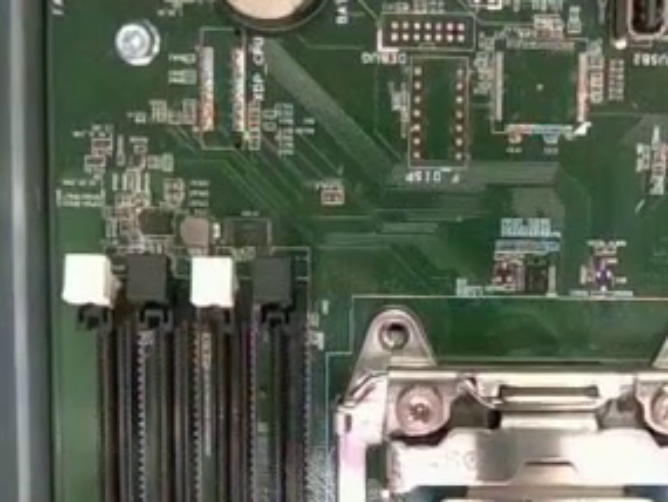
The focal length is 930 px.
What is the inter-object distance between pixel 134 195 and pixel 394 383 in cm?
5.9

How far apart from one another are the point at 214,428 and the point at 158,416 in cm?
1.0

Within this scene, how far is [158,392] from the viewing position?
0.589 feet

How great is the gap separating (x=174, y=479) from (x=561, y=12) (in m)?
0.112

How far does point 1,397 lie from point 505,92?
0.103m

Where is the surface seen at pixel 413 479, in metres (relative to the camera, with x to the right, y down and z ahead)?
(0.015, 0.042, 0.172)

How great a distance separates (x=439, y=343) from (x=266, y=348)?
3.2 cm

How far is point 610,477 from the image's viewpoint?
167mm

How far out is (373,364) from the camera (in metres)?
0.176

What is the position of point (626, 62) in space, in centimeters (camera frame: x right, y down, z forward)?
(5.4, -3.5, 16.4)

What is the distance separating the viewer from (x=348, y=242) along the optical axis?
0.175 metres

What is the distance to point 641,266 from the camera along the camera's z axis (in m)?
0.169

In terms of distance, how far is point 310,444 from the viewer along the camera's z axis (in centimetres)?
17.9

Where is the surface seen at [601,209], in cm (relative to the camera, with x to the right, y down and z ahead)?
(5.0, -0.8, 16.8)

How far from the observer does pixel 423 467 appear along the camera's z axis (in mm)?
172

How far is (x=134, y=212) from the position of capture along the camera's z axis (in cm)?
17.8

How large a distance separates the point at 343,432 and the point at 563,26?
0.085 m

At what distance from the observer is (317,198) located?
0.174 metres
